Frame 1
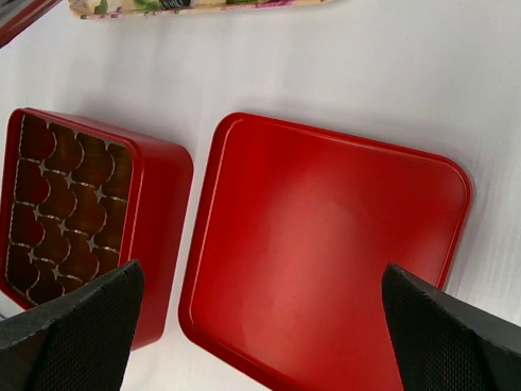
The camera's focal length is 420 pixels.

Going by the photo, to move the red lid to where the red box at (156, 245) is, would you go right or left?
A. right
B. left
B. left

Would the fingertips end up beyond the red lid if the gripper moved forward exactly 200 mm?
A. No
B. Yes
B. Yes

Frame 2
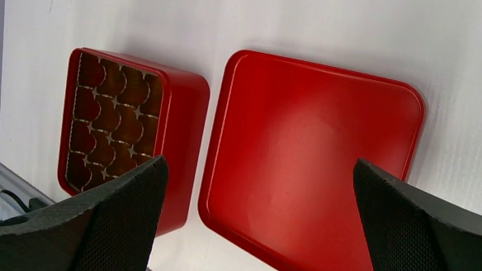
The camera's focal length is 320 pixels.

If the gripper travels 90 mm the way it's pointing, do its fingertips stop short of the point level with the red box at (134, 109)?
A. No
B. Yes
B. Yes

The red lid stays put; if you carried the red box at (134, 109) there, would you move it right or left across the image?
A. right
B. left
A. right

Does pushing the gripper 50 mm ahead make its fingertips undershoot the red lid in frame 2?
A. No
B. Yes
B. Yes

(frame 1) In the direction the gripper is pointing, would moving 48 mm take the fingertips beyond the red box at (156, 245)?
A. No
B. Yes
A. No

